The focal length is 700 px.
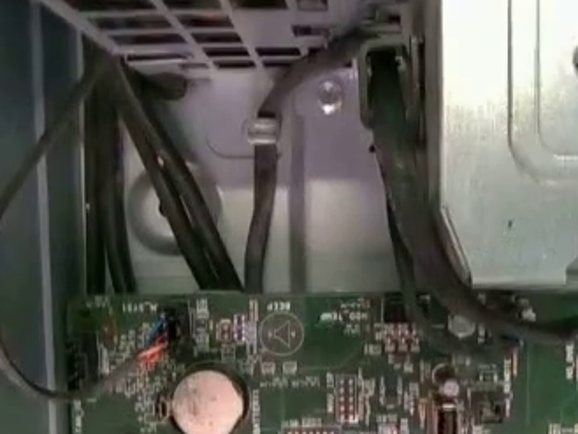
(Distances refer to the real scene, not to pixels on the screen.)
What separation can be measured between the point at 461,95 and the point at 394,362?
10.1 cm

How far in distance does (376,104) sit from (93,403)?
0.12 meters

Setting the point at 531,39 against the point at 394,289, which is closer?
the point at 531,39

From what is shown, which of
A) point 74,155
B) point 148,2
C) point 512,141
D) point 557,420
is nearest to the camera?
point 512,141

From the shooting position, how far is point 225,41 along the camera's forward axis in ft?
0.57

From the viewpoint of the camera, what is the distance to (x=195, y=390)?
19.0 centimetres

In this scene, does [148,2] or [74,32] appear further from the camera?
[74,32]

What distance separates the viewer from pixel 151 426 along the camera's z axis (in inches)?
7.77

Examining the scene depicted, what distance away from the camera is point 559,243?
0.11m

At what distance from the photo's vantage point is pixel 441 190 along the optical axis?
0.364 ft

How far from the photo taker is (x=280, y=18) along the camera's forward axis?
0.15 meters

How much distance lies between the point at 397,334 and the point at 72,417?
0.10 metres

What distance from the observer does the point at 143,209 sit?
0.21 metres

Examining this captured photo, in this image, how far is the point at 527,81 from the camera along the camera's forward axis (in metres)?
0.11

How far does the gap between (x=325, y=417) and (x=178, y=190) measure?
0.08 metres

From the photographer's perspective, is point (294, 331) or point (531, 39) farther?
point (294, 331)

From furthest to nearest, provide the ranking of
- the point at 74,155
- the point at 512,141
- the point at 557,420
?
1. the point at 74,155
2. the point at 557,420
3. the point at 512,141

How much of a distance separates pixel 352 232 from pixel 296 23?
7.1 cm

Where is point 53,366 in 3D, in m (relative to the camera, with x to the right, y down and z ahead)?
(-0.063, 0.041, 0.192)

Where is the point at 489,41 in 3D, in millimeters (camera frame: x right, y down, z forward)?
(32, -28, 110)

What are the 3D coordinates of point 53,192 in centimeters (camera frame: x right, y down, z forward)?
(-6.4, -0.6, 20.0)

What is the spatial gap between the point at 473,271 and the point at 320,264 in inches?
3.95

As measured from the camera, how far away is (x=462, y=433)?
0.622 ft
